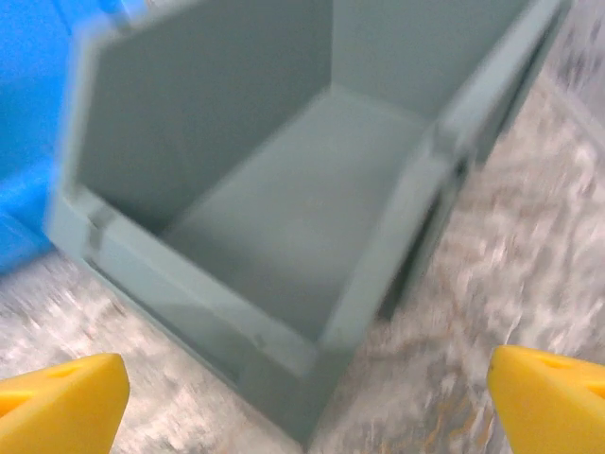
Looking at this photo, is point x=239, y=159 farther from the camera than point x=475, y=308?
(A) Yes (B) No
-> (A) Yes
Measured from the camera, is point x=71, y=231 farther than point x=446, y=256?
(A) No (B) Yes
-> (A) No
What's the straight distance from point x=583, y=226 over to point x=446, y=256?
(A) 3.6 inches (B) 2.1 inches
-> (A) 3.6 inches
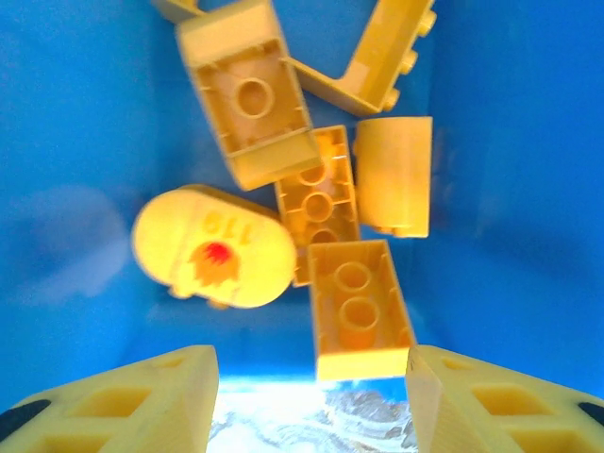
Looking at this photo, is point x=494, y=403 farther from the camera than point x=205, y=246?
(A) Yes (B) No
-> (B) No
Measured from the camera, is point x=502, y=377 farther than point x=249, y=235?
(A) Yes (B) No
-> (B) No
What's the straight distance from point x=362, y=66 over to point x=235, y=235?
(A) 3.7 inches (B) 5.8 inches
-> (A) 3.7 inches
